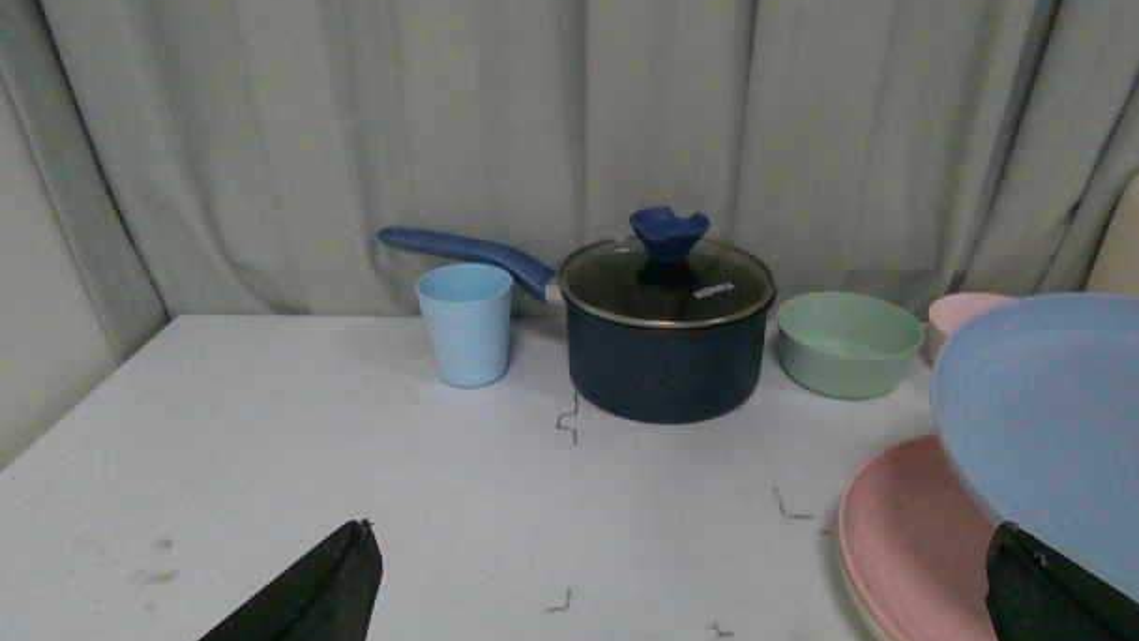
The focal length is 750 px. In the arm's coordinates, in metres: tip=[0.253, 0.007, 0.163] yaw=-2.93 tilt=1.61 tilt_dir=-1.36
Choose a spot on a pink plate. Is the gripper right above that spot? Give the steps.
Pink plate: at (918, 550)
Going straight down, the gripper lands: below the picture
Gap right in the picture: about 0.188 m
Gap up in the picture: about 0.264 m
Picture right, in the arm's axes = (cos(yaw), sin(yaw)) = (cos(-2.93), sin(-2.93)) = (-0.978, -0.210)
Picture up, in the arm's axes = (-sin(yaw), cos(yaw)) = (0.210, -0.978)
Move = gap right * picture right + gap up * picture up = 0.188 * (-0.978, -0.210) + 0.264 * (0.210, -0.978) = (-0.128, -0.298) m
New position = tip + move = (0.253, 0.007) + (-0.128, -0.298) = (0.125, -0.291) m
Length of the move = sqrt((-0.128)^2 + (-0.298)^2) = 0.324 m
Lined up (within 0.02 m)? 0.324 >= 0.02, so no
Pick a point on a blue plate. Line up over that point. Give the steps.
Blue plate: at (1087, 418)
Going straight down, the gripper lands: below the picture
Gap right in the picture: about 0.254 m
Gap up in the picture: about 0.256 m
Picture right, in the arm's axes = (cos(yaw), sin(yaw)) = (cos(-2.93), sin(-2.93)) = (-0.978, -0.210)
Picture up, in the arm's axes = (-sin(yaw), cos(yaw)) = (0.210, -0.978)
Move = gap right * picture right + gap up * picture up = 0.254 * (-0.978, -0.210) + 0.256 * (0.210, -0.978) = (-0.195, -0.304) m
New position = tip + move = (0.253, 0.007) + (-0.195, -0.304) = (0.058, -0.297) m
Length of the move = sqrt((-0.195)^2 + (-0.304)^2) = 0.361 m
Already lined up (within 0.02 m)? 0.361 >= 0.02, so no
